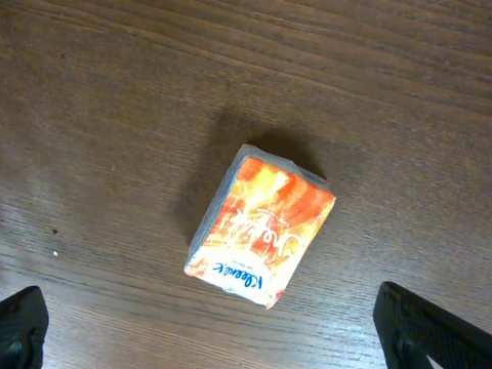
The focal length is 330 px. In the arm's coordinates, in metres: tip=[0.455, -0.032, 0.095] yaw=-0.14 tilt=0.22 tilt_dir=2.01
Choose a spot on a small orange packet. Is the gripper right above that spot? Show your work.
Small orange packet: at (270, 208)
Going straight down, the gripper lands at: (229, 211)
Error right in the image ≈ 0.020 m
Error up in the image ≈ 0.002 m
Image right, in the arm's axes = (cos(yaw), sin(yaw)) = (cos(-0.14), sin(-0.14)) = (0.990, -0.140)
Image up, in the arm's axes = (-sin(yaw), cos(yaw)) = (0.140, 0.990)
Move = error right · image right + error up · image up = 0.020 · (0.990, -0.140) + 0.002 · (0.140, 0.990) = (0.020, -0.001) m
New position = tip + move = (0.455, -0.032) + (0.020, -0.001) = (0.475, -0.033) m
Distance to move = √(0.020² + (-0.001)²) = 0.02002 m
Lined up (within 0.02 m)? 0.02002 ≥ 0.02, so no
